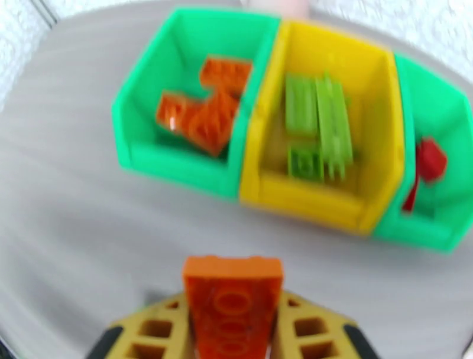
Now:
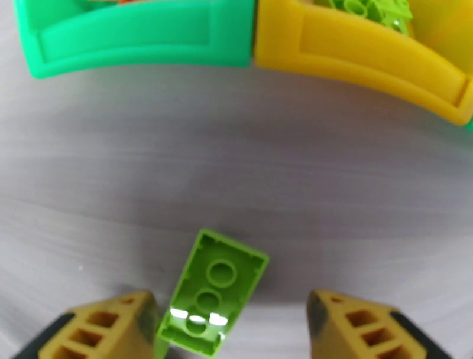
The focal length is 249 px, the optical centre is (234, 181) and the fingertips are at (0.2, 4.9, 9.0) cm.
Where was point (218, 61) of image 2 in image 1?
[221, 198]
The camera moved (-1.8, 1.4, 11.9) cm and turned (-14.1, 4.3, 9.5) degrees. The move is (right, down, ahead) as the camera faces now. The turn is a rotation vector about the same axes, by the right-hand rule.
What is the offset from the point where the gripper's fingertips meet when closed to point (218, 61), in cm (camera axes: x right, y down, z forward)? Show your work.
Same point in image 1: (221, 198)
Lens distortion: too large to triangulate
Depth ≈ 8.6 cm
Right of the camera ≈ -0.6 cm
Down from the camera ≈ -4.5 cm
From the fingertips = (right, down, depth) − fingertips = (-0.6, -4.5, 8.6) − (0.2, 4.9, 9.0) = (-0.8, -9.4, -0.4) cm
Would closing now pinch that exact spot? no
